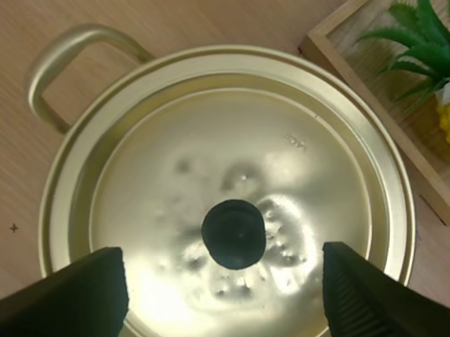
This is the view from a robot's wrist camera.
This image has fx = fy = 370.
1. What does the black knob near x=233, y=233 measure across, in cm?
Somewhere near 2.5 centimetres.
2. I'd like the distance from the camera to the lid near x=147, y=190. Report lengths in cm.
The depth is 17.2 centimetres.
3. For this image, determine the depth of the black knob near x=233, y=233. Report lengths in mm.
I'd estimate 145 millimetres.
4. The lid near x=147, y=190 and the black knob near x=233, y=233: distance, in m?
Roughly 0.053 metres in a straight line.
